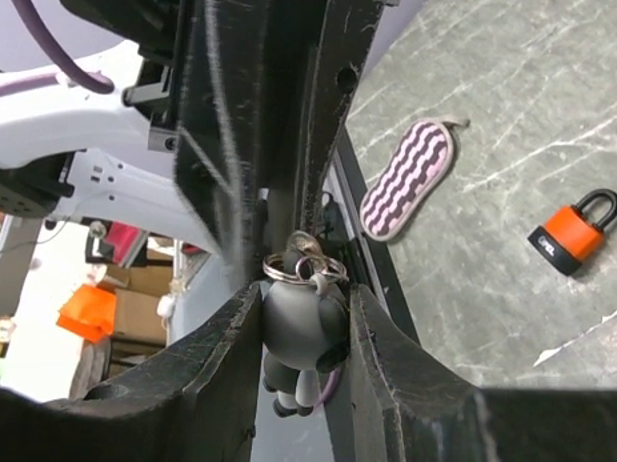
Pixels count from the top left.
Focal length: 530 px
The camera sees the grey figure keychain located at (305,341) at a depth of 13.3 cm.
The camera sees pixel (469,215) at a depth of 52.8 cm.
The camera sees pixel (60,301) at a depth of 266.0 cm.
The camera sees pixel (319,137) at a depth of 17.8 cm.
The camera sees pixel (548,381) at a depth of 40.6 cm.
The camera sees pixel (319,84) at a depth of 18.0 cm.
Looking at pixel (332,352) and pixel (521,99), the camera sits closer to pixel (332,352).
